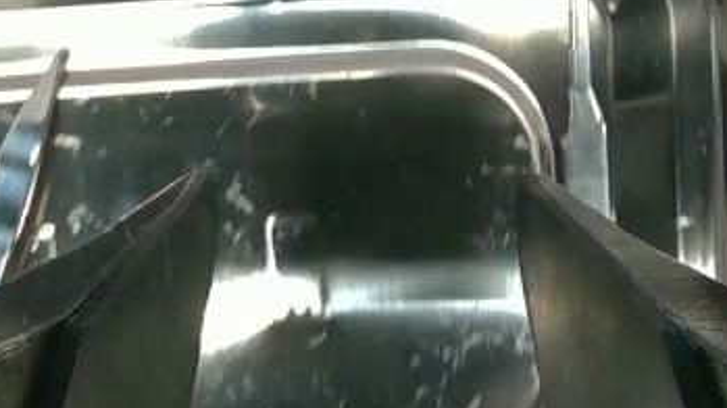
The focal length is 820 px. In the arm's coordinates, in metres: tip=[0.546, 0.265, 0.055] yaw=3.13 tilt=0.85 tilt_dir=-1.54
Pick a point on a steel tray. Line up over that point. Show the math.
Steel tray: at (371, 51)
Spot straight below the gripper: (373, 175)
Offset right in the picture ≈ 0.000 m
Offset up in the picture ≈ 0.027 m
Picture right, in the arm's axes = (cos(yaw), sin(yaw)) = (cos(3.13), sin(3.13)) = (-1.000, 0.012)
Picture up, in the arm's axes = (-sin(yaw), cos(yaw)) = (-0.012, -1.000)
Move = offset right · picture right + offset up · picture up = 0.000 · (-1.000, 0.012) + 0.027 · (-0.012, -1.000) = (0.000, -0.027) m
Goal = tip + move = (0.546, 0.265) + (0.000, -0.027) = (0.546, 0.238) m
Distance to move = √(0.000² + (-0.027)²) = 0.027 m
Lined up before the move (within 0.02 m)? 0.027 ≥ 0.02, so no
